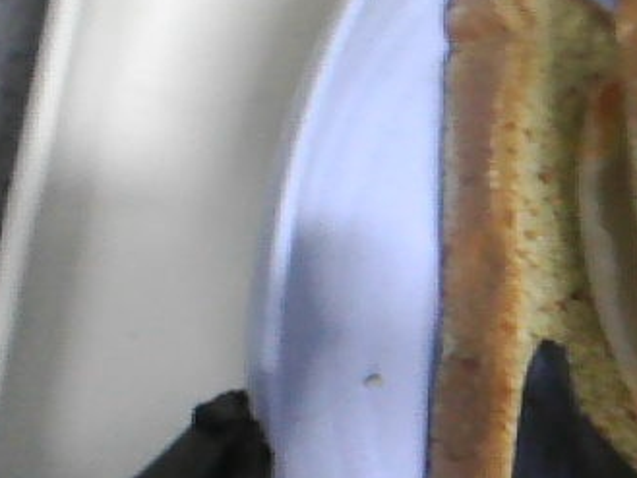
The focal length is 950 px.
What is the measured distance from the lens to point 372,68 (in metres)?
0.176

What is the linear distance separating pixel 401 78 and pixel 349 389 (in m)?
0.060

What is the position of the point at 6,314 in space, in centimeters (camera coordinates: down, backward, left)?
(1.1, -14.4, 4.5)

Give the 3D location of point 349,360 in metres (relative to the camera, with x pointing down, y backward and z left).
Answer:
(0.022, -0.173, -0.006)

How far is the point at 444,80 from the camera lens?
0.189 meters

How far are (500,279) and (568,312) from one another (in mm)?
17

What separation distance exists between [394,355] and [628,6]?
76 millimetres

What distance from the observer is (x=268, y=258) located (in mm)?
136

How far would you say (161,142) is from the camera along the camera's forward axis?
16.8 centimetres

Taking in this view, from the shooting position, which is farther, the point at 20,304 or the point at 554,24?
the point at 554,24

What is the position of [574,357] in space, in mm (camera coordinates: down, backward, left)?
(23, -177, -49)

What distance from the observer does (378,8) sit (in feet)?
0.546

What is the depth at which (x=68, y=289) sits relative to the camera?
159mm

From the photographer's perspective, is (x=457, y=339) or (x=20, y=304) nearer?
(x=20, y=304)

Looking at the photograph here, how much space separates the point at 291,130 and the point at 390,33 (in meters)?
0.047

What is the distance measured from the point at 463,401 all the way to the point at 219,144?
6.5 centimetres

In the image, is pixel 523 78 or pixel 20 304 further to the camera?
pixel 523 78

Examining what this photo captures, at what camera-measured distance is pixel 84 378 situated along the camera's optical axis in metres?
0.161

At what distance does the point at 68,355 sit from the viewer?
15.9cm

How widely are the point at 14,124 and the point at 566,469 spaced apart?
0.101 metres

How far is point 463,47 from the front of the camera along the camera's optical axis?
0.184 m
